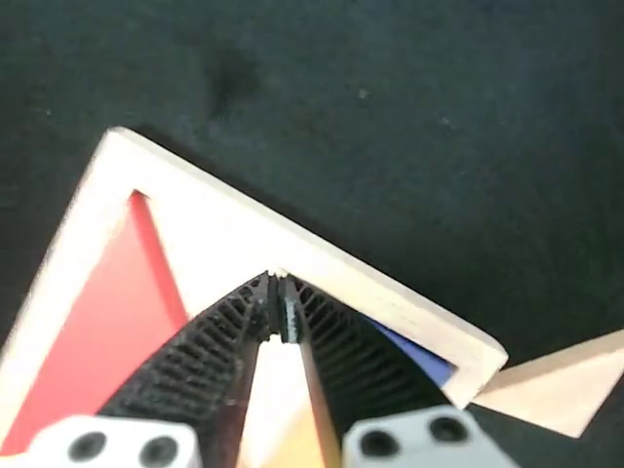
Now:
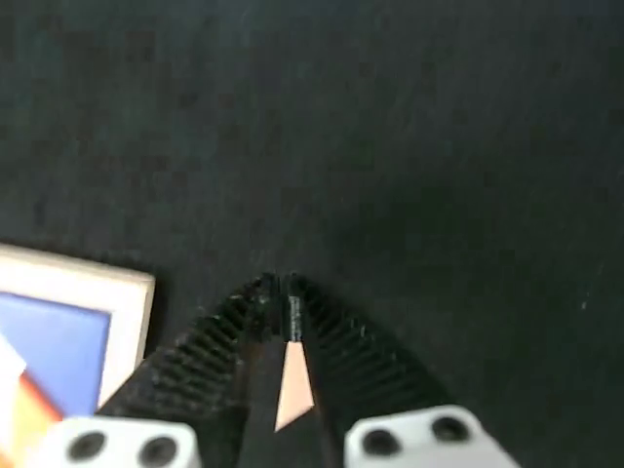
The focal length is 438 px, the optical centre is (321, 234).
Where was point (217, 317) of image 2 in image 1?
on the gripper
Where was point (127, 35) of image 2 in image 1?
out of view
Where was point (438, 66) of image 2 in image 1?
out of view
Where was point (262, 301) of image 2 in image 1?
on the gripper
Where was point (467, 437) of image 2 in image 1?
on the gripper
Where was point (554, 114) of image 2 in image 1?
out of view
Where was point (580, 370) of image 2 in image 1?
out of view
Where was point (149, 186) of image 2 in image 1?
[489, 164]
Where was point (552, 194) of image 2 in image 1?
out of view
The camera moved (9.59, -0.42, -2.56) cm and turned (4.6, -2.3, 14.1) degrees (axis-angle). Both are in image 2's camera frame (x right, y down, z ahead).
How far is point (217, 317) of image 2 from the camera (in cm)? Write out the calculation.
Same point in image 1: it moves with the camera, so can't triangulate
Depth ≈ 10.8 cm
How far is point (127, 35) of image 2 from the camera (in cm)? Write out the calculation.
Same point in image 1: out of view, so can't triangulate
Depth ≈ 12.7 cm
